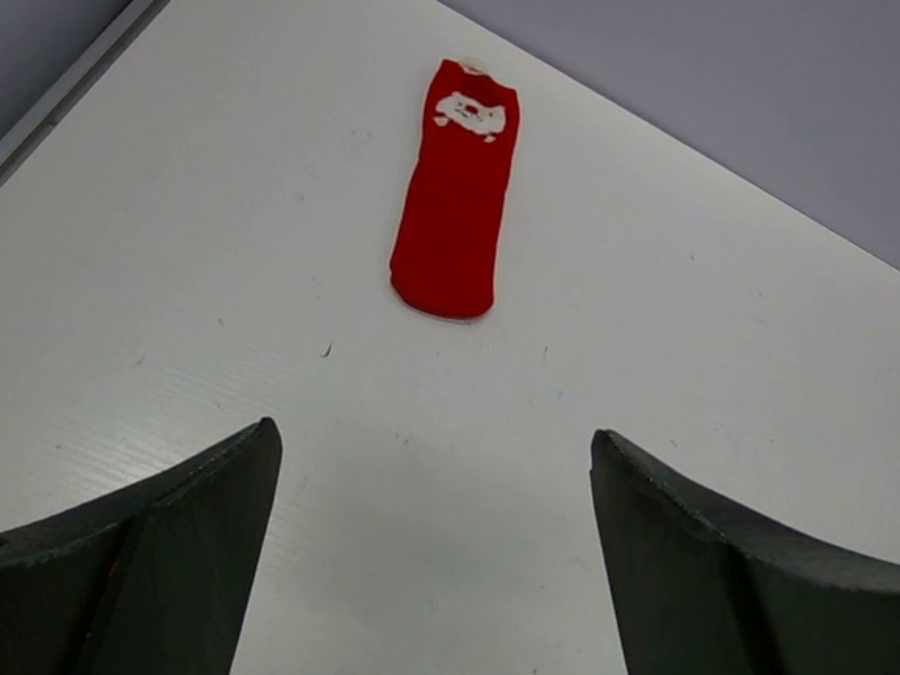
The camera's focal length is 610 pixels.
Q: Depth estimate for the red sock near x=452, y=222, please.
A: 18.7 inches
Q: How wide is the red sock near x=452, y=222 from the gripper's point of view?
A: 3.1 inches
